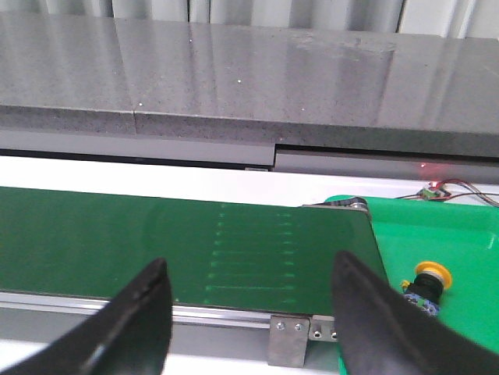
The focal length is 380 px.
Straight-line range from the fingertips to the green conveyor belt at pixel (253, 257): 0.27 meters.
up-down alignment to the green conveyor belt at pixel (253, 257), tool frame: 0.13 meters down.
